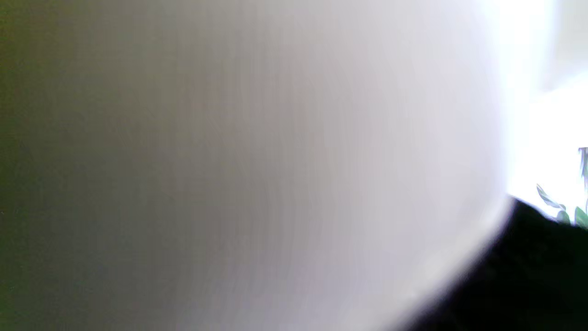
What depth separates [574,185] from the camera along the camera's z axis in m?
0.620
